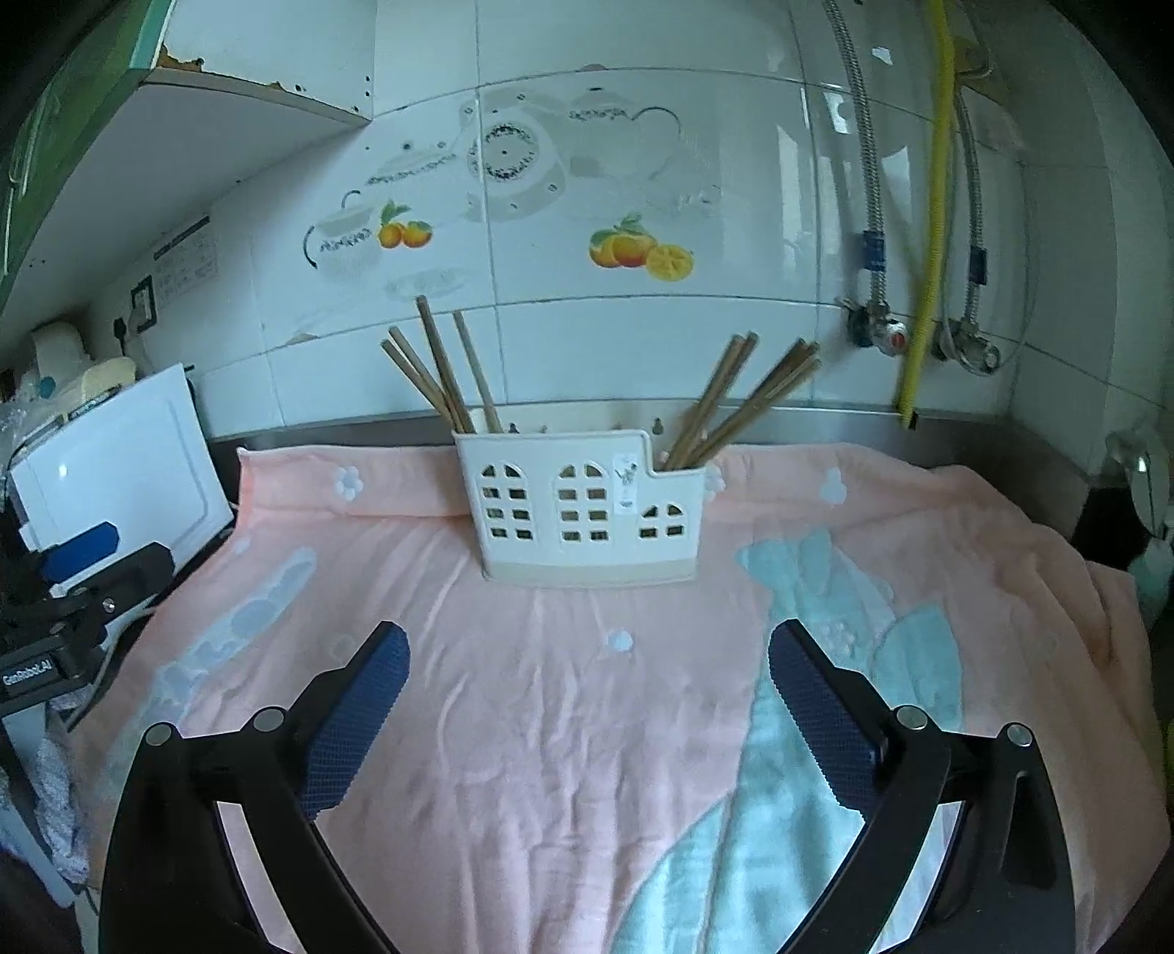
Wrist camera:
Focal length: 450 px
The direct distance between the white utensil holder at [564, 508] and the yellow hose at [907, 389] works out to 40.0 centimeters.
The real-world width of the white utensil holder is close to 18.7 centimeters.
